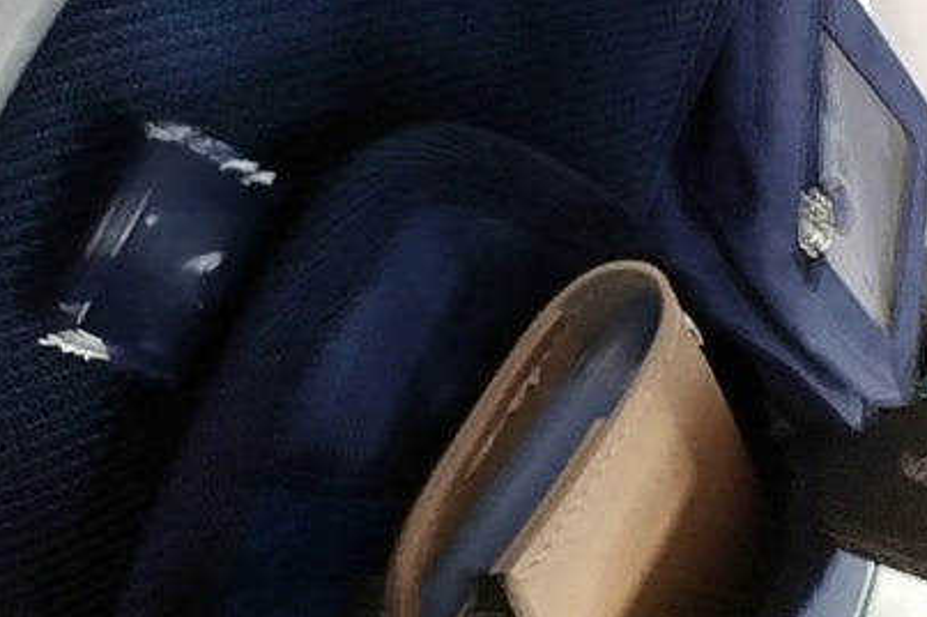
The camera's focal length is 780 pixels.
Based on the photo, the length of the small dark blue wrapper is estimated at 3.0 centimeters.
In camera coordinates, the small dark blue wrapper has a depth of 8.8 centimeters.
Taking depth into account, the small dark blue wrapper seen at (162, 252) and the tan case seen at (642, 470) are 7.4 centimeters apart.
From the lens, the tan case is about 10.8 centimeters away.
